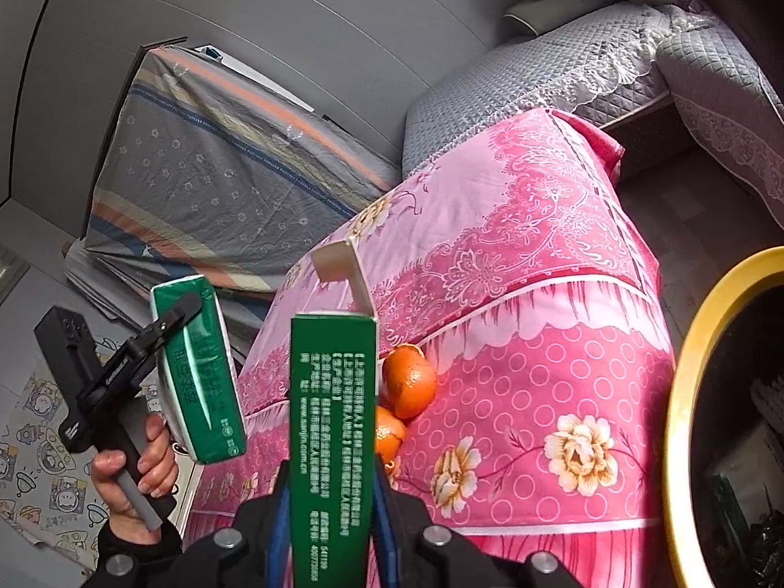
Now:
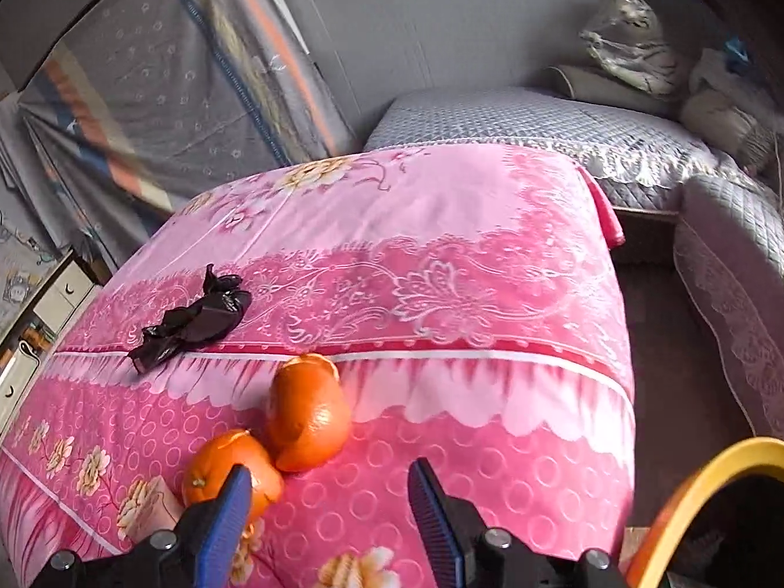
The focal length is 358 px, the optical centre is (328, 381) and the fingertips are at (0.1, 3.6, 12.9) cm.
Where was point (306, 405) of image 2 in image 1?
[401, 371]
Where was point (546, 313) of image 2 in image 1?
[536, 253]
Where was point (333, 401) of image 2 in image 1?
[419, 364]
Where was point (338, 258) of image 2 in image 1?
[404, 278]
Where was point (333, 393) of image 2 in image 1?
[418, 361]
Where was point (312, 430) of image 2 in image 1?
[409, 385]
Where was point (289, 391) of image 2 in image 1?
[389, 369]
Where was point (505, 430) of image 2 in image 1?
[522, 339]
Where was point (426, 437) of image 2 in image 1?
[478, 364]
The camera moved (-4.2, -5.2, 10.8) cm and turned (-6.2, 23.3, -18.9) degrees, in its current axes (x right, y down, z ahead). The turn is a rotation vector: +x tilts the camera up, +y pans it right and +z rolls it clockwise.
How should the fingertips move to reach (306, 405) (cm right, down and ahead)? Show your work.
In image 1: (401, 371)
Lens distortion: small
Without the rotation = (401, 371) rotated by (6.2, -23.3, 18.9) degrees = (262, 332)
Shift in y = 332 - 405 = -73 px
Pixels from centre = 332 - 381 = -49 px
Depth = (focal length * move down - pixels from centre * move ahead) / shift = (358 * (-5.2) - (-49) * 10.8) / (-73) = (-1861.6 - (-529.2)) / (-73) = -1332.4 / (-73) = 18.3 cm
Right of the camera = (x - centre x) * depth / focal length = (306 - 328) * 18.3 / 358 = -1.1 cm
Down from the camera = (y - centre y) * depth / focal length = (405 - 381) * 18.3 / 358 = 1.2 cm
From the fingertips = (right, down, depth) - fingertips = (-1.1, 1.2, 18.3) - (0.1, 3.6, 12.9) = (-1.2, -2.4, 5.4) cm
Is that point where the fingertips would close? no
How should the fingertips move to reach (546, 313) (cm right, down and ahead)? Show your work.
In image 1: (536, 253)
Lens distortion: too large to triangulate
Estimated depth: about 19.7 cm
Right of the camera: about 14.0 cm
Down from the camera: about -4.4 cm
From the fingertips = (right, down, depth) - fingertips = (14.0, -4.4, 19.7) - (0.1, 3.6, 12.9) = (13.9, -8.0, 6.8) cm
Is that point where the fingertips would close? no
